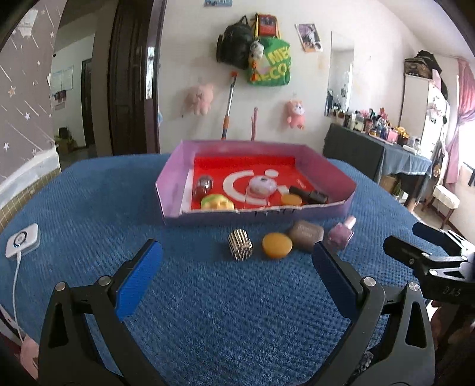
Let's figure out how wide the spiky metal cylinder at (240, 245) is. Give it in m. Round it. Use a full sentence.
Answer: The spiky metal cylinder at (240, 245) has a width of 0.03 meters.
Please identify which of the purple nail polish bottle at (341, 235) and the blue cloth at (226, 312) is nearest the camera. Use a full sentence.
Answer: Comparing the purple nail polish bottle at (341, 235) with the blue cloth at (226, 312), the nearer to the camera is the blue cloth.
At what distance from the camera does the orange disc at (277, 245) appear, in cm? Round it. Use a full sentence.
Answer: Looking through the camera, the orange disc at (277, 245) is about 21 centimeters away.
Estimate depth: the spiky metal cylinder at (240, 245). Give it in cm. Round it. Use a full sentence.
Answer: The spiky metal cylinder at (240, 245) appears at a camera distance of 20 centimeters.
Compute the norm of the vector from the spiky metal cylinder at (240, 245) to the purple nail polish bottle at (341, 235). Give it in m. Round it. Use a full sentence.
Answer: The spiky metal cylinder at (240, 245) and the purple nail polish bottle at (341, 235) sit about 0.15 meters from each other.
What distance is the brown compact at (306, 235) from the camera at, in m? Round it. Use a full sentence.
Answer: Relative to the camera, the brown compact at (306, 235) sits at a depth of 0.23 meters.
